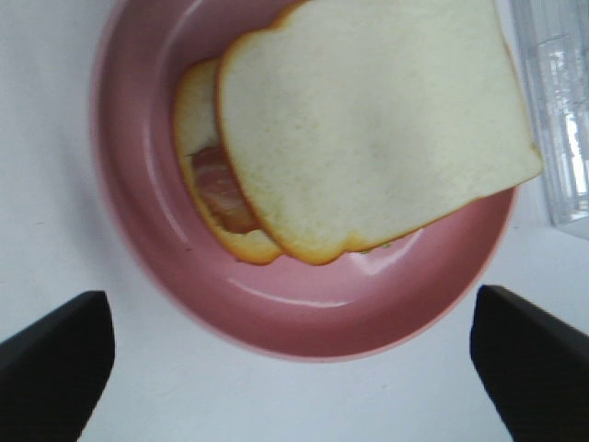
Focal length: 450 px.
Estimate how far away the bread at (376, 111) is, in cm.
18.8
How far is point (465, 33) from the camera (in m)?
0.187
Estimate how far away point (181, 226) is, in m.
0.217
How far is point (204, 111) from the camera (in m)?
0.196
